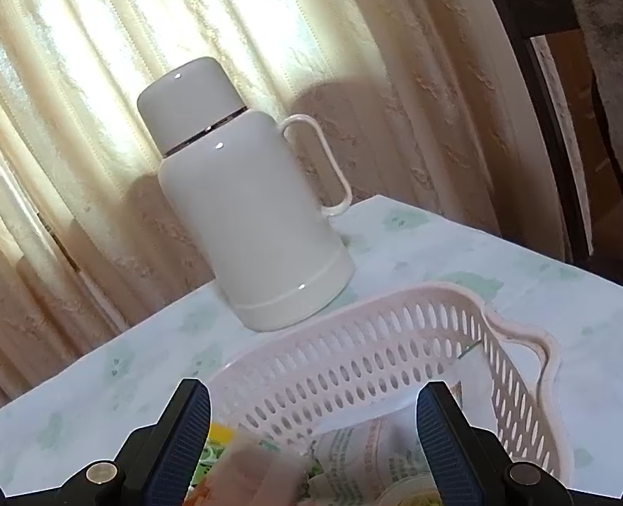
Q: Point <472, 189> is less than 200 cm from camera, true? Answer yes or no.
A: Yes.
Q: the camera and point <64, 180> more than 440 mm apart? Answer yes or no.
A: Yes.
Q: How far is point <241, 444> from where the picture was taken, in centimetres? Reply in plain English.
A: Point <241, 444> lies at roughly 18.0 cm from the camera.
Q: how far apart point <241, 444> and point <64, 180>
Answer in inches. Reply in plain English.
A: From point <241, 444> to point <64, 180> it is 29.9 in.
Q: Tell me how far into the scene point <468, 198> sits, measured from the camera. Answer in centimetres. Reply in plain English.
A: From the viewpoint of this photo, point <468, 198> is 111.9 cm away.
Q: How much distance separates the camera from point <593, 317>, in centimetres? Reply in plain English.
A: Relative to the camera, point <593, 317> sits at a depth of 22.4 cm.
